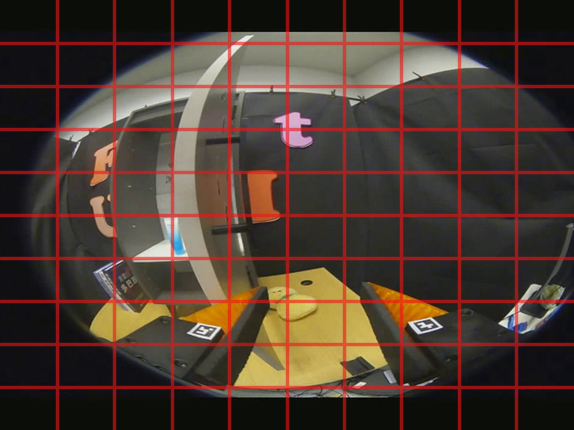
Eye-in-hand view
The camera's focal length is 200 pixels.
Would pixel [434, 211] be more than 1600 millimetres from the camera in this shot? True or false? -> False.
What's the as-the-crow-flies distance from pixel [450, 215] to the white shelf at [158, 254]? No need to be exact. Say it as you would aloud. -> One thousand two hundred forty-three millimetres.
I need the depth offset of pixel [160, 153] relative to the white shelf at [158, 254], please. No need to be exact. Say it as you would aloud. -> One hundred ninety-two millimetres.
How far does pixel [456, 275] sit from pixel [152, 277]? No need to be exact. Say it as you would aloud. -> One thousand four hundred twelve millimetres.
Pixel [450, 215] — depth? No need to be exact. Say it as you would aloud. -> Seven hundred three millimetres.
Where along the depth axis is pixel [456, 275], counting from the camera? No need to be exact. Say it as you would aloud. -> Six hundred fifty-seven millimetres.
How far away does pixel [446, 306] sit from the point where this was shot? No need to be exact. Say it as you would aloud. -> Six hundred seventy-nine millimetres.
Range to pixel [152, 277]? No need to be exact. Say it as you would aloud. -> Six hundred thirty-five millimetres.
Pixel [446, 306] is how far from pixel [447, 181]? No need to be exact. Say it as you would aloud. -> Seven hundred seventy-seven millimetres.
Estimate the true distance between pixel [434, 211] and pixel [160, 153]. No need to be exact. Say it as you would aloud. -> One thousand three hundred seventy-seven millimetres.
